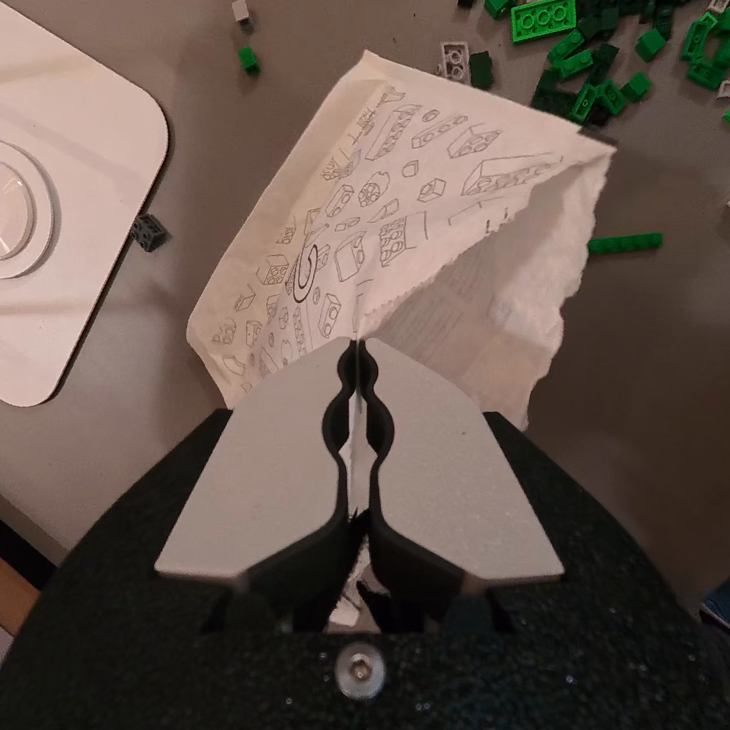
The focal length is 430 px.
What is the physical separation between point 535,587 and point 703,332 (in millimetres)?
259

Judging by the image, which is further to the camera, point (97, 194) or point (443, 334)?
point (97, 194)

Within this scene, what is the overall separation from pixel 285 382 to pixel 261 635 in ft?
0.195

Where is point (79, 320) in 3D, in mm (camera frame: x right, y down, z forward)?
(-190, -30, 281)

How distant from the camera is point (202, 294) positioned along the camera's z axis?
26.6cm

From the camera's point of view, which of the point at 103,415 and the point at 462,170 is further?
the point at 103,415

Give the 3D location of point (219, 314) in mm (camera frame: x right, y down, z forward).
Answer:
(-91, -32, 265)

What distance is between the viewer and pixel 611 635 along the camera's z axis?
5.7 cm

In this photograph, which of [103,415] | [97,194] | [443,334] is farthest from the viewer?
[103,415]

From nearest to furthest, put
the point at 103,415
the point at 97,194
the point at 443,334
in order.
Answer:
the point at 443,334, the point at 97,194, the point at 103,415

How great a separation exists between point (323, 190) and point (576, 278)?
0.473 ft

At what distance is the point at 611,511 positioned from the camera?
270 mm

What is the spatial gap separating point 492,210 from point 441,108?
79 mm

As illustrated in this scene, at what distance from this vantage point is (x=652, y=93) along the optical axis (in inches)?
9.37

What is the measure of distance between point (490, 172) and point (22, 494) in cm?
36.9

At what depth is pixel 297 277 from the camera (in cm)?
19.2

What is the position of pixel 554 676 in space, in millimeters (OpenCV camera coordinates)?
(22, 36, 49)

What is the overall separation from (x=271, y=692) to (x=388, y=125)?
0.692 feet

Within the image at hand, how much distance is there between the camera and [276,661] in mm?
49

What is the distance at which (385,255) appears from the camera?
0.144m

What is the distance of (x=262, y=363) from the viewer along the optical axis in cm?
22.3

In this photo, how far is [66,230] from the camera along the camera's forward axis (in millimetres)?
274

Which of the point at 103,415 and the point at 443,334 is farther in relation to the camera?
the point at 103,415
